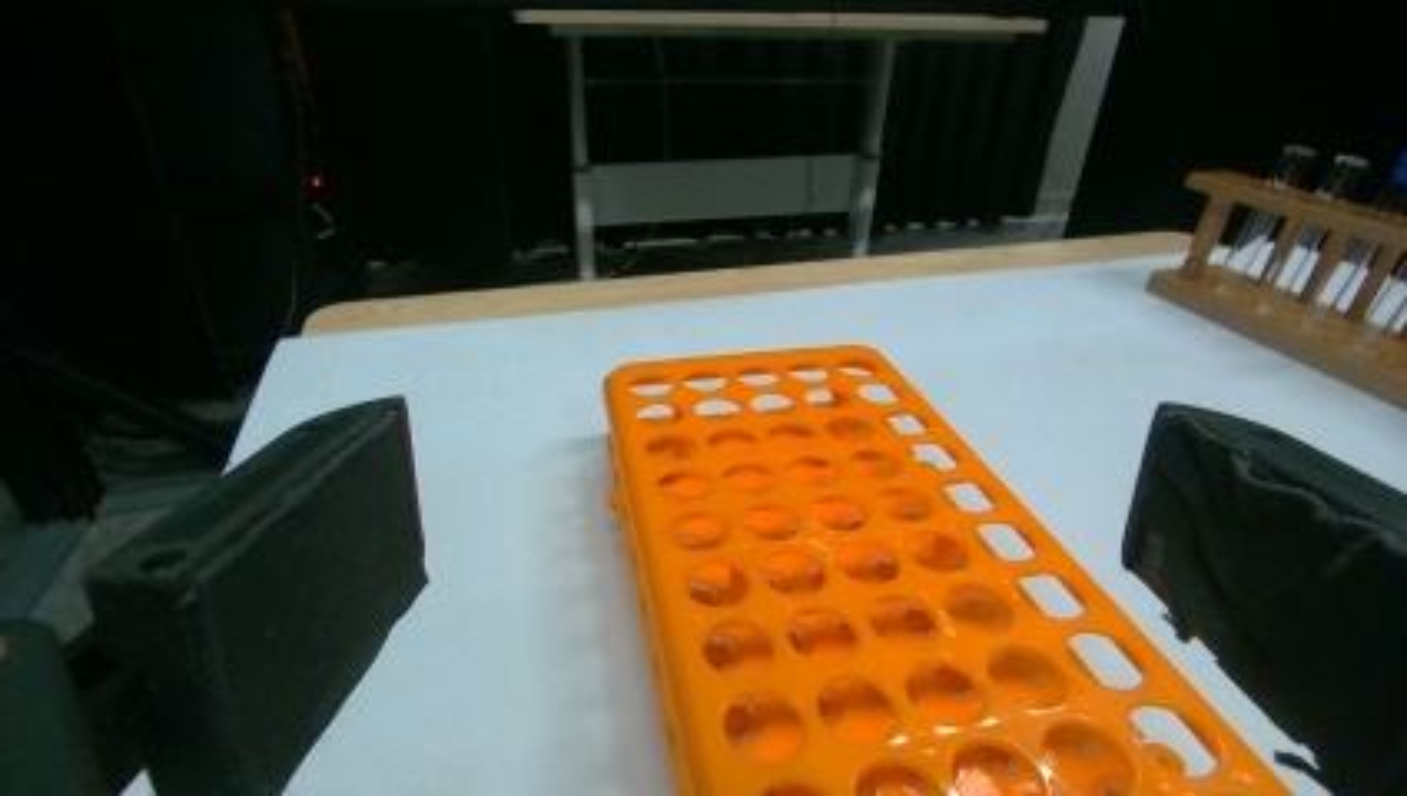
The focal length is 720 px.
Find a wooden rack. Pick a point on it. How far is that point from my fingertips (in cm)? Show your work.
Where the fingertips would meet: at (770, 441), depth ≈ 11.2 cm
Wooden rack: at (1342, 339), depth ≈ 43.0 cm
Forward = object depth − fingertip depth = 43.0 − 11.2 = 31.8 cm
Right of the fingertips ≈ 37.6 cm
Down from the fingertips ≈ -4.2 cm
Straight-line distance = √(forward² + right² + down²) = √(31.8² + 37.6² + (-4.2)²) = 49.4 cm
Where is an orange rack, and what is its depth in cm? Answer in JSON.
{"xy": [897, 655], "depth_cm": 18.0}
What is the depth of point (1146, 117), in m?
1.381
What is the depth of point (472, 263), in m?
1.780
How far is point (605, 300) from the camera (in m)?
0.523
